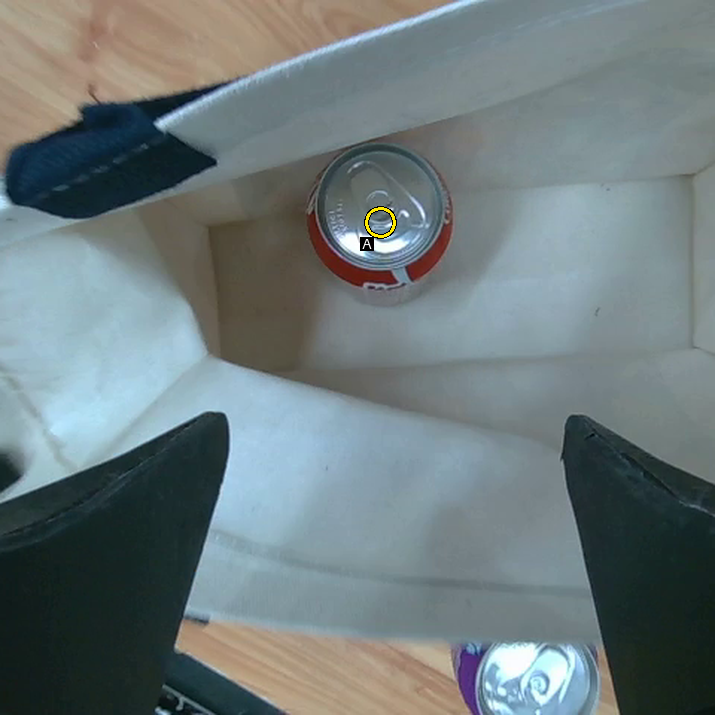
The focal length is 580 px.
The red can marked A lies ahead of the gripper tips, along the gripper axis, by 118 millimetres.
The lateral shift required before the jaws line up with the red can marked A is 10 millimetres left.
